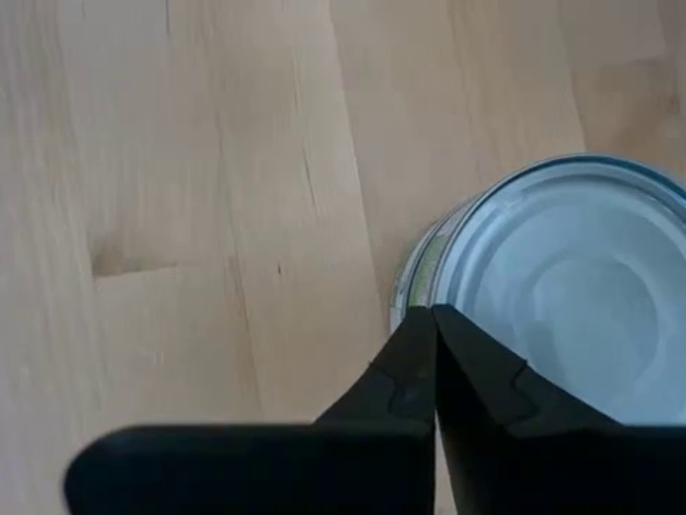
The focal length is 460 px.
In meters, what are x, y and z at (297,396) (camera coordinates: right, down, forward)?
(-0.016, 0.051, 0.171)

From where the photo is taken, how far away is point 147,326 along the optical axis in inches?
6.67

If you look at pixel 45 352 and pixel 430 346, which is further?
pixel 45 352

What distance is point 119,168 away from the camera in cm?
17.2

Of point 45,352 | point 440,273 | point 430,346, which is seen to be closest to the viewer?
point 430,346

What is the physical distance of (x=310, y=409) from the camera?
0.559 ft

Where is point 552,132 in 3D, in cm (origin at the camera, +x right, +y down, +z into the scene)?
(8.5, -5.1, 18.1)

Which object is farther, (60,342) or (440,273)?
(60,342)

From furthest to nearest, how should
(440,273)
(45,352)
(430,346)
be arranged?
(45,352)
(440,273)
(430,346)

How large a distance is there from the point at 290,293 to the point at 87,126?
0.093 meters

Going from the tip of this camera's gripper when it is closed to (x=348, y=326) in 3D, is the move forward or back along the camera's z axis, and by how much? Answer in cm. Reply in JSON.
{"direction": "forward", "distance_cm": 6.5}

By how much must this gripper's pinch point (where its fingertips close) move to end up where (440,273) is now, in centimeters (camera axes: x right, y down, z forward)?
(0.4, -1.5, 0.4)

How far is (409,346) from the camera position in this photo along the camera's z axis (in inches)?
3.21

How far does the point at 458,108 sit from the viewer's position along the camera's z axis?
0.179 meters

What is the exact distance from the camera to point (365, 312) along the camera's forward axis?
17.3 centimetres

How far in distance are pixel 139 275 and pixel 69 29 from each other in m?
0.091

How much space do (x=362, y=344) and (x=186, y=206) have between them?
0.081 metres

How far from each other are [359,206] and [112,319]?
96 millimetres

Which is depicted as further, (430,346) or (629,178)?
(629,178)

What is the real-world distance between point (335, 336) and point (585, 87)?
0.143 meters

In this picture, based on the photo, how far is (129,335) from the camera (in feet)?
0.554

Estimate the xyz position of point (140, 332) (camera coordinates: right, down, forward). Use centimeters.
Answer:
(-7.1, 2.6, 16.9)

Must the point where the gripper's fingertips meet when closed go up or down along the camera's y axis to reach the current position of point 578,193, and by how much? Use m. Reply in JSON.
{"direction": "up", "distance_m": 0.035}

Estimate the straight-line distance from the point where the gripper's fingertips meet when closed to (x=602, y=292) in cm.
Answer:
4.8

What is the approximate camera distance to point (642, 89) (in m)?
0.185

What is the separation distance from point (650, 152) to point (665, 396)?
0.381 ft

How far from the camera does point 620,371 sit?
0.114m
